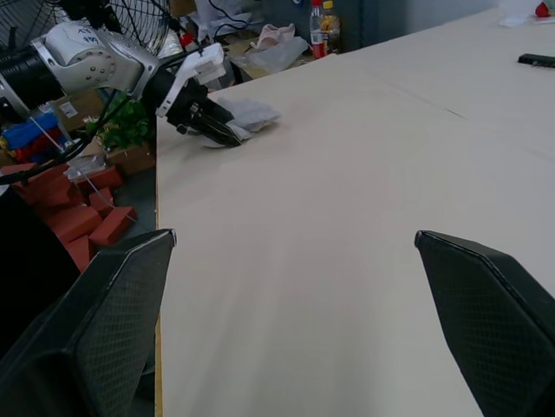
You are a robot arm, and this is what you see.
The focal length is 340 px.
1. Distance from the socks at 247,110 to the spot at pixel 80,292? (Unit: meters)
0.459 meters
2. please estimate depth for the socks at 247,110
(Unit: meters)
0.494 meters
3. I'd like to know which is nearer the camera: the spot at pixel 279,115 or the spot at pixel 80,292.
The spot at pixel 80,292
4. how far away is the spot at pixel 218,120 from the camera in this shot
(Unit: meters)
0.455 meters
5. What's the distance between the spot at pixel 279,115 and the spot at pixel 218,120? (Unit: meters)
0.085 meters
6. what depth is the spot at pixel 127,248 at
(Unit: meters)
0.076 meters
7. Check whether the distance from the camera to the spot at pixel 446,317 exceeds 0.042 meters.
Yep
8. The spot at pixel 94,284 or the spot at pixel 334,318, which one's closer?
The spot at pixel 94,284
